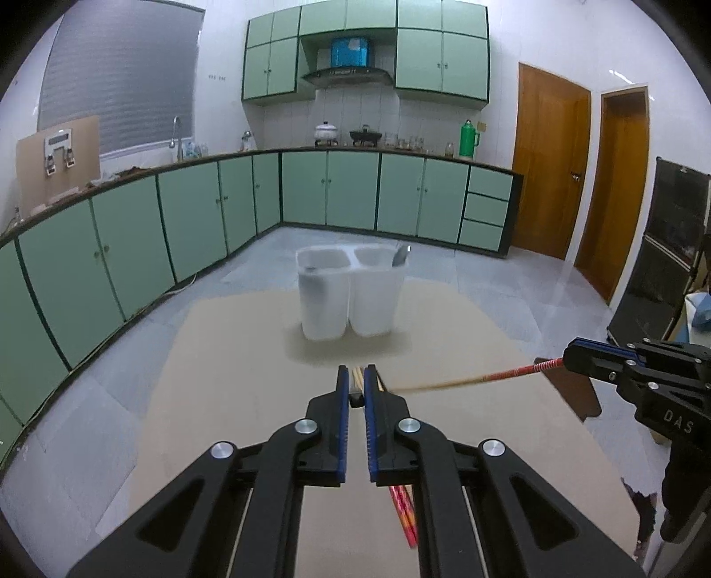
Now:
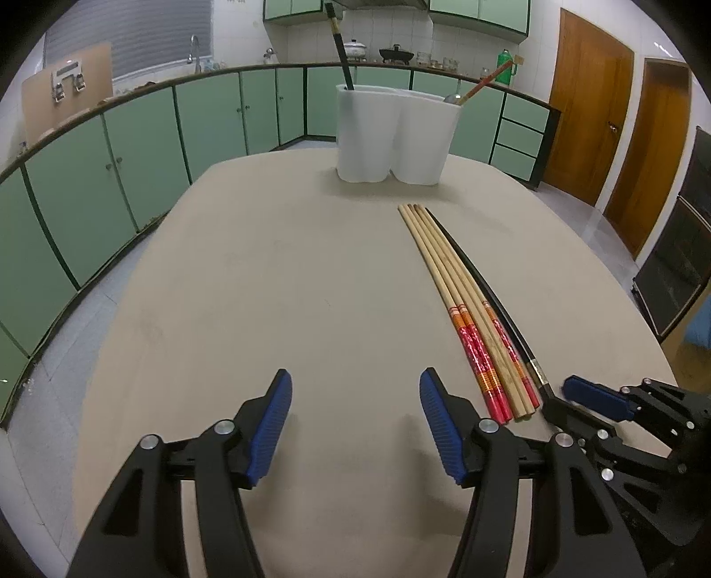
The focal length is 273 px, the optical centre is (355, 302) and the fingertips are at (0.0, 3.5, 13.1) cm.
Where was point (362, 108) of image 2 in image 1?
[318, 284]
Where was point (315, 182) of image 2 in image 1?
[281, 340]
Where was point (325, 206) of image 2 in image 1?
[292, 373]
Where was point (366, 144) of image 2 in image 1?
[324, 311]
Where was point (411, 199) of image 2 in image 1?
[365, 357]
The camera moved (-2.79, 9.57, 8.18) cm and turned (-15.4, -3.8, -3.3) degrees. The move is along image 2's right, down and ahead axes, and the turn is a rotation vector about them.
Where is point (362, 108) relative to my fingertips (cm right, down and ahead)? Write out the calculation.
Same point in image 1: (318, 284)
Lens distortion: too large to triangulate
Estimated depth ≈ 24.0 cm
Right of the camera ≈ 0.8 cm
Down from the camera ≈ -21.0 cm
From the fingertips = (right, down, depth) - fingertips = (0.8, -21.0, 24.0) - (0.0, 3.5, 13.1) = (0.8, -24.5, 10.9) cm
Would closing now pinch that exact spot? no
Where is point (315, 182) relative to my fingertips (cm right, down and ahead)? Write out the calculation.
Same point in image 1: (281, 340)
Lens distortion: too large to triangulate
Estimated depth ≈ 31.9 cm
Right of the camera ≈ -5.0 cm
Down from the camera ≈ -15.1 cm
From the fingertips = (right, down, depth) - fingertips = (-5.0, -15.1, 31.9) - (0.0, 3.5, 13.1) = (-5.0, -18.6, 18.8) cm
Would closing now pinch that exact spot? no
